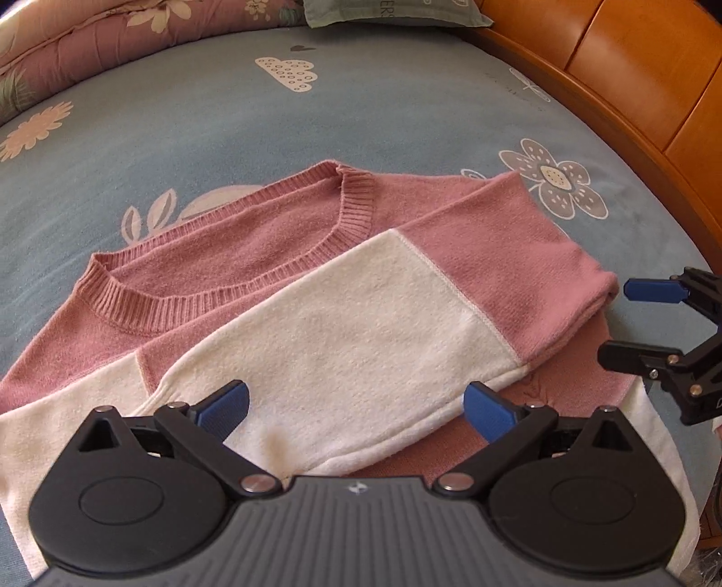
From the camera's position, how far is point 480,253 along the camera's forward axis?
0.734 feet

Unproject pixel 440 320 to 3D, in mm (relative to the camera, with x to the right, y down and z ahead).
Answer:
(48, 9, 191)

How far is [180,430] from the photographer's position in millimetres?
77

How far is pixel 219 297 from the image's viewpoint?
0.191 metres

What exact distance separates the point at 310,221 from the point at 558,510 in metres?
0.220

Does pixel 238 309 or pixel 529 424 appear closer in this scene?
pixel 529 424

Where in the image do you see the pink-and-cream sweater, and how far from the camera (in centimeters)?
[316, 288], 19.1 centimeters

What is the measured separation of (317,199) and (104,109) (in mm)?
348

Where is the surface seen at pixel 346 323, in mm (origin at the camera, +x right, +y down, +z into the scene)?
(-6, 10, 186)

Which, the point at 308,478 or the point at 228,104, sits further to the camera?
the point at 228,104

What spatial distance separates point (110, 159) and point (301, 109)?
0.205 m

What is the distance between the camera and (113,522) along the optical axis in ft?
0.126

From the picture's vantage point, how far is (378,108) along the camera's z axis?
336 millimetres

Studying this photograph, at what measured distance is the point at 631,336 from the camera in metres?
0.240

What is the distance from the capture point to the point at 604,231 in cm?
31.0

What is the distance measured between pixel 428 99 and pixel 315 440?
16.33 inches

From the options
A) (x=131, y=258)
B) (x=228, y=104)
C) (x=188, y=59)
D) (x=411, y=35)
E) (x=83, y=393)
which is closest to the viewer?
(x=83, y=393)

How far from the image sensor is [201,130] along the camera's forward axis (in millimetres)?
273
